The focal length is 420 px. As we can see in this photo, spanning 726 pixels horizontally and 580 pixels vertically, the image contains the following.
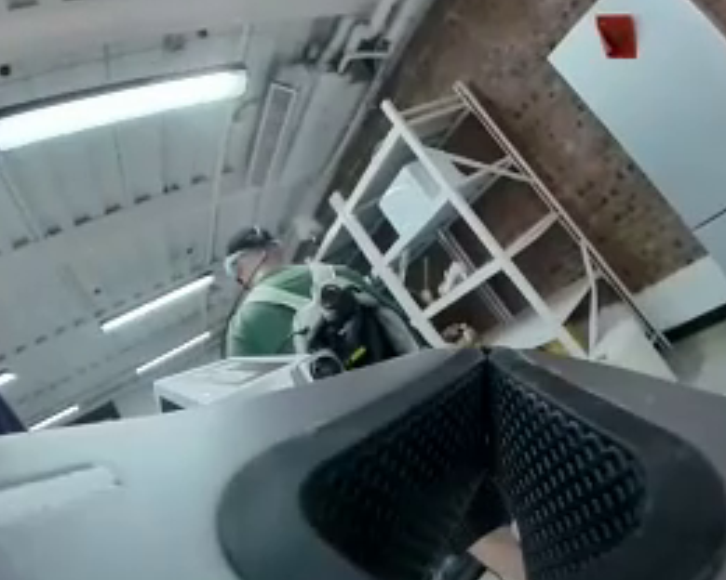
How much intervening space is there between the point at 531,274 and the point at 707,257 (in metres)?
1.164

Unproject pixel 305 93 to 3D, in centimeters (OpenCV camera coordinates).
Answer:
(-43.2, -125.7, 266.4)

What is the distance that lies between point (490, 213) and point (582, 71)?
59.18 inches

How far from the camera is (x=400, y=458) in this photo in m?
0.102

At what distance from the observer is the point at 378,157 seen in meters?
2.257

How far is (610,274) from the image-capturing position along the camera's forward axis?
7.065 ft

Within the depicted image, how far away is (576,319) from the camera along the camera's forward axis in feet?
7.273

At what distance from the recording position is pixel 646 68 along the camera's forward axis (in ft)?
3.284

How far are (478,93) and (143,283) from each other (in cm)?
408.2

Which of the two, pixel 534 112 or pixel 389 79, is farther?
pixel 389 79

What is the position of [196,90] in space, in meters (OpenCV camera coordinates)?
(-0.851, -0.894, 1.933)

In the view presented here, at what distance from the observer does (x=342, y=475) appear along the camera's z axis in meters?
0.094

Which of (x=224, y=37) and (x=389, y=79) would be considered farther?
(x=389, y=79)

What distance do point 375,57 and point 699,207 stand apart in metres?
2.127

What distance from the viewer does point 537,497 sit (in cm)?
9.8

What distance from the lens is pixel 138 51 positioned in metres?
1.948

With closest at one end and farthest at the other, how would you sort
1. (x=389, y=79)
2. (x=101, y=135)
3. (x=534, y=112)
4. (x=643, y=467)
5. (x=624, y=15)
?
(x=643, y=467)
(x=624, y=15)
(x=534, y=112)
(x=101, y=135)
(x=389, y=79)

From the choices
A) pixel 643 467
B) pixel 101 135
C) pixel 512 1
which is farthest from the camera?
pixel 101 135

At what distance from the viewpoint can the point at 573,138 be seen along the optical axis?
195.2cm

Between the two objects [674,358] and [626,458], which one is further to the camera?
[674,358]

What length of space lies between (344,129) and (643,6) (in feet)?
8.747

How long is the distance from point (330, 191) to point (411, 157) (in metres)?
1.829

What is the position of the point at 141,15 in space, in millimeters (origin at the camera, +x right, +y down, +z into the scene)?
(-1073, -1104, 1621)
